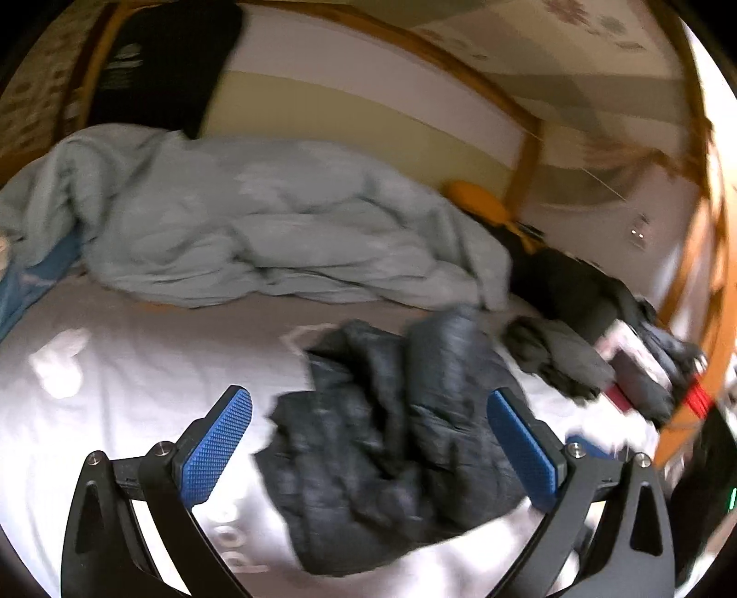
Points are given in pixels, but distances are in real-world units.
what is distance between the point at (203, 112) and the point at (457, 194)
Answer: 102.1 cm
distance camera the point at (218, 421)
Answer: 7.9 cm
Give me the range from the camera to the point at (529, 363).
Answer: 52.9 cm
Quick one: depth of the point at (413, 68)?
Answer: 82.3 cm
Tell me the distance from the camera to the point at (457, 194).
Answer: 107.5 cm
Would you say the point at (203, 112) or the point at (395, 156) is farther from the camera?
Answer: the point at (395, 156)
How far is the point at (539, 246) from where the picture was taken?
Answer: 109.6 cm
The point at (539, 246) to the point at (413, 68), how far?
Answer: 94.6 cm
